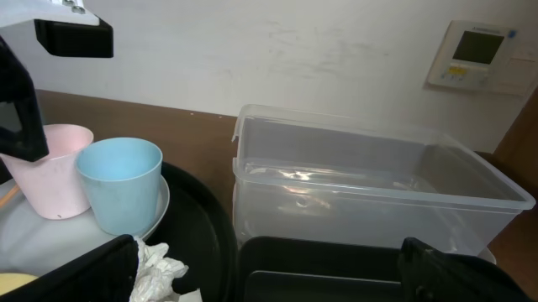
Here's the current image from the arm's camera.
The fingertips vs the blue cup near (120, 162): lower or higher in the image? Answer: In the image, the fingertips appear lower than the blue cup near (120, 162).
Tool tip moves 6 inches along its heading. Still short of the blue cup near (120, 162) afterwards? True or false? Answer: True.
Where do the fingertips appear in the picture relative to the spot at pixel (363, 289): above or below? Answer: The fingertips appear above the spot at pixel (363, 289) in the picture.
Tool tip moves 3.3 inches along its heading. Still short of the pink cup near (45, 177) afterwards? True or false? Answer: True.
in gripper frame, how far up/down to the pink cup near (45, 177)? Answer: For the arm to point straight at the pink cup near (45, 177), its up/down shift in the gripper's frame is 2.3 inches down.
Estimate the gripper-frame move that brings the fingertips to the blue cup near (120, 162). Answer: It's 6.4 inches left, 2.6 inches down and 7.6 inches forward in the gripper's frame.
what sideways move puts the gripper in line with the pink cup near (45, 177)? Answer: 8.2 inches left, approximately.
